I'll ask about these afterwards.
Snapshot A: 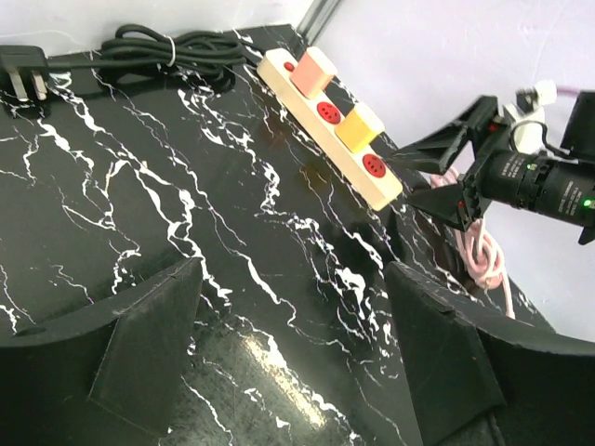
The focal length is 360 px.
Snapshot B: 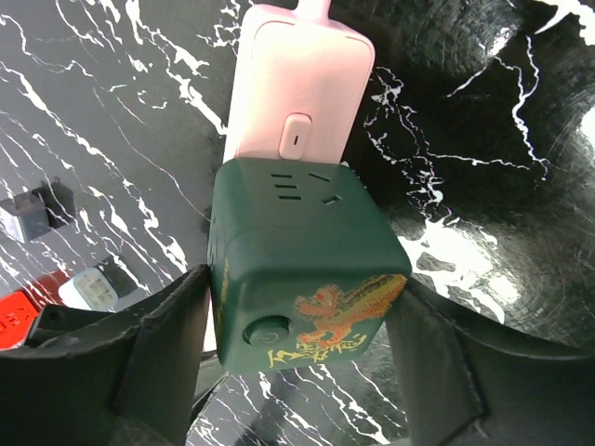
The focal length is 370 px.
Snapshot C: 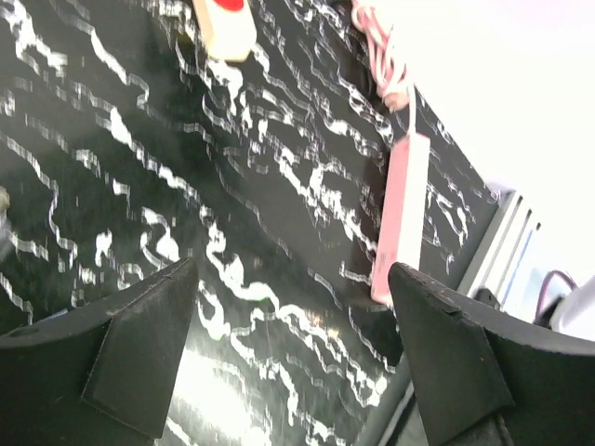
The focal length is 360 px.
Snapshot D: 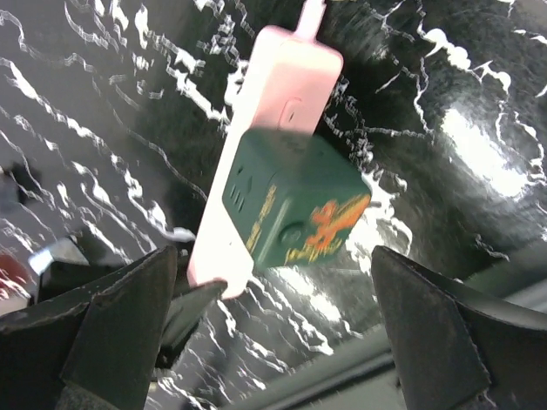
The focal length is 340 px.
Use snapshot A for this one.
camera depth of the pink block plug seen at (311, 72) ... 43.9 cm
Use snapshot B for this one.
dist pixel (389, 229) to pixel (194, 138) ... 13.8 cm
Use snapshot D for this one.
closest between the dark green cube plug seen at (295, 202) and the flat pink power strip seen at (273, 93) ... the dark green cube plug
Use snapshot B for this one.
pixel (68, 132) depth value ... 26.6 cm
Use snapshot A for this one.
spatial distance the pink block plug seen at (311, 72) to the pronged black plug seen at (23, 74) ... 28.9 cm
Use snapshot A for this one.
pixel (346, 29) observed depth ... 58.9 cm
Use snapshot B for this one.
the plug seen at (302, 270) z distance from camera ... 9.6 cm
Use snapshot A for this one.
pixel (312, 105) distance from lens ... 45.8 cm
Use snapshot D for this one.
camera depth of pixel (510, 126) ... 18.8 cm
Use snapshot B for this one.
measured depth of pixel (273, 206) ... 11.1 cm
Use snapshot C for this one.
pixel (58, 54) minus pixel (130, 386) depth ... 20.3 cm
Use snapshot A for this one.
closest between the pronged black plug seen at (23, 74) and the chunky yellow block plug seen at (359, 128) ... the pronged black plug
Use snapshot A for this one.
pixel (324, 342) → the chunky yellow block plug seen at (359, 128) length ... 24.6 cm
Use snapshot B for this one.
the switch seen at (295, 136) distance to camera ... 12.9 cm
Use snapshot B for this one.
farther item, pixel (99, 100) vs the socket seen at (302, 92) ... pixel (99, 100)
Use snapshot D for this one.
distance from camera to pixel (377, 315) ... 27.5 cm
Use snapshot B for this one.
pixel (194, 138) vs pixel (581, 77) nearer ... pixel (581, 77)
